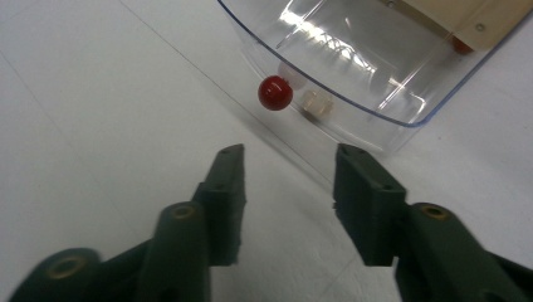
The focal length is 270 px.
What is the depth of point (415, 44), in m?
0.174
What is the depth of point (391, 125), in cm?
15.5
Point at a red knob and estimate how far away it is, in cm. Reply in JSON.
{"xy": [274, 92], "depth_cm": 13.1}
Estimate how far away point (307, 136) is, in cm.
15.7
